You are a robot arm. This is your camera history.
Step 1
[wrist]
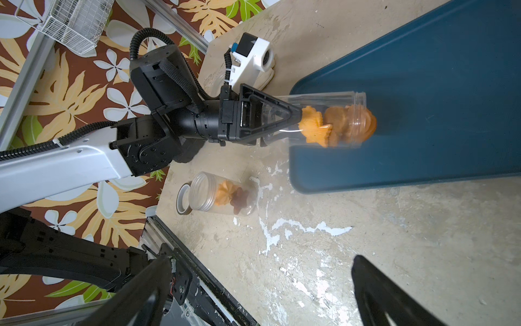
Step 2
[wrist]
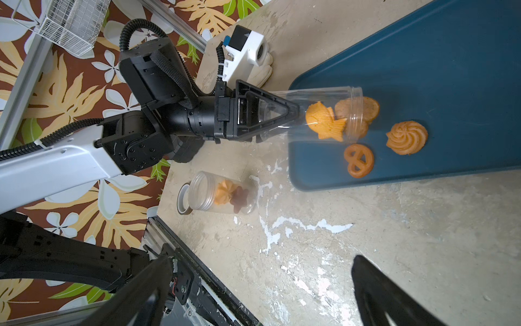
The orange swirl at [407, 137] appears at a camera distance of 226 millimetres.
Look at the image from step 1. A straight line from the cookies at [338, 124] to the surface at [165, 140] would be 226 millimetres long.
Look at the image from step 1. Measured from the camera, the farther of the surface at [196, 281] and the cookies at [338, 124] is the surface at [196, 281].
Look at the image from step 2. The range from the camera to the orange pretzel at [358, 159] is 264 millimetres.
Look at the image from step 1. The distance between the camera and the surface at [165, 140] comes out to 255 millimetres.
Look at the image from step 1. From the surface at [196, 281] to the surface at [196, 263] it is 38 millimetres.
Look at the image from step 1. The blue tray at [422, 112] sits 237 millimetres from the camera.
